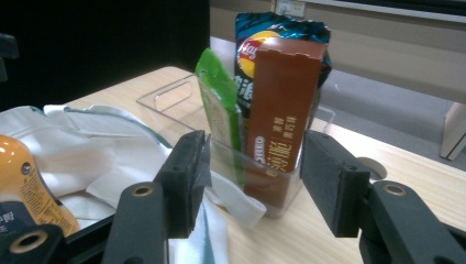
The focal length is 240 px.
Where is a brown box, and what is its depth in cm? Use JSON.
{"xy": [288, 57], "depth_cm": 18.7}
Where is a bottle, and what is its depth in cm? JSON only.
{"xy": [31, 207], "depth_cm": 20.3}
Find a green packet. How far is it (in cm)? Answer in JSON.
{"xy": [218, 85], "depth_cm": 25.9}
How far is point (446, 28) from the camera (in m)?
1.074
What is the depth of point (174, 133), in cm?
34.5
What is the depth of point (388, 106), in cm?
179.0
